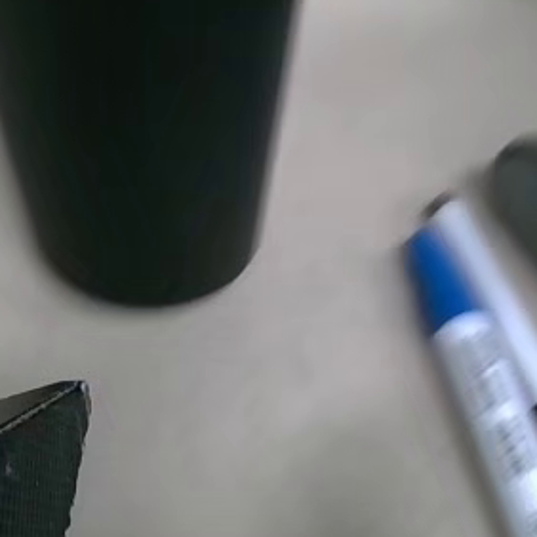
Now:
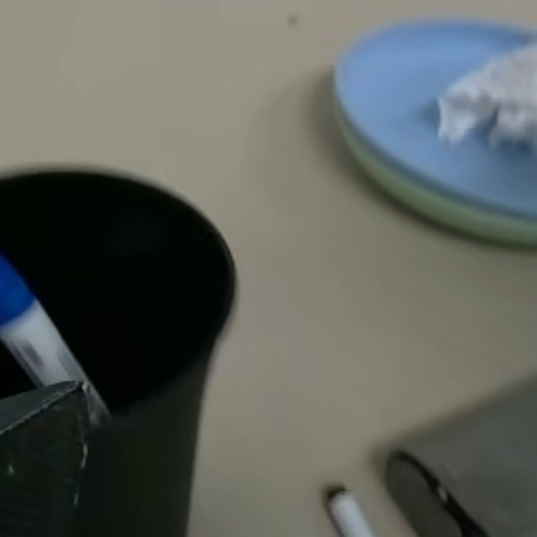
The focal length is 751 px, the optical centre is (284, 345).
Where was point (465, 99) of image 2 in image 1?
out of view
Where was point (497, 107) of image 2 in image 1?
out of view
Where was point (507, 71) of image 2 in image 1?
out of view
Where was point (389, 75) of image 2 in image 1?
out of view
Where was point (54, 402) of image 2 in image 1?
on the gripper
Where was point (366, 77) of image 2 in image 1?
out of view
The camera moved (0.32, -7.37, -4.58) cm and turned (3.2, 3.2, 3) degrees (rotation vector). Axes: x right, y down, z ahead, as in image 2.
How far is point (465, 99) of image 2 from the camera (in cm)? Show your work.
In image 1: out of view, so can't triangulate
Estimated depth ≈ 37.3 cm
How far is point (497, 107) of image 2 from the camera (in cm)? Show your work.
In image 1: out of view, so can't triangulate
Estimated depth ≈ 36.8 cm
